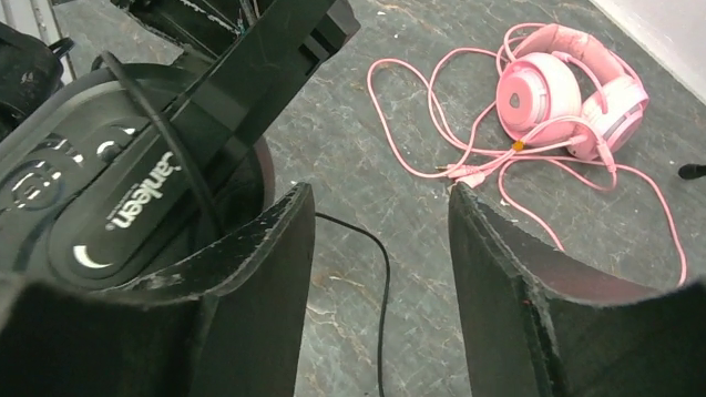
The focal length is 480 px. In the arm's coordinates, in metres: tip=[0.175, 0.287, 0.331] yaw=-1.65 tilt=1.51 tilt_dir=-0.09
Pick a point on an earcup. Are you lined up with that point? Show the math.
Earcup: at (615, 123)
Going straight down, the gripper lands at: (338, 375)
Error right in the image ≈ 0.268 m
Error up in the image ≈ 0.225 m
Image right, in the arm's axes = (cos(yaw), sin(yaw)) = (cos(-1.65), sin(-1.65)) = (-0.079, -0.997)
Image up, in the arm's axes = (-sin(yaw), cos(yaw)) = (0.997, -0.079)
Move = error right × image right + error up × image up = 0.268 × (-0.079, -0.997) + 0.225 × (0.997, -0.079) = (0.203, -0.285) m
New position = tip + move = (0.175, 0.287) + (0.203, -0.285) = (0.378, 0.002) m
Distance to move = √(0.203² + (-0.285)²) = 0.350 m
Lined up (within 0.02 m)? 0.350 ≥ 0.02, so no
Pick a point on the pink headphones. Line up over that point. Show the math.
Pink headphones: at (536, 88)
Going straight down, the gripper lands at: (338, 375)
Error right in the image ≈ 0.189 m
Error up in the image ≈ 0.263 m
Image right, in the arm's axes = (cos(yaw), sin(yaw)) = (cos(-1.65), sin(-1.65)) = (-0.079, -0.997)
Image up, in the arm's axes = (-sin(yaw), cos(yaw)) = (0.997, -0.079)
Move = error right × image right + error up × image up = 0.189 × (-0.079, -0.997) + 0.263 × (0.997, -0.079) = (0.247, -0.209) m
New position = tip + move = (0.175, 0.287) + (0.247, -0.209) = (0.422, 0.078) m
Distance to move = √(0.247² + (-0.209)²) = 0.324 m
Lined up before the move (within 0.02 m)? 0.324 ≥ 0.02, so no
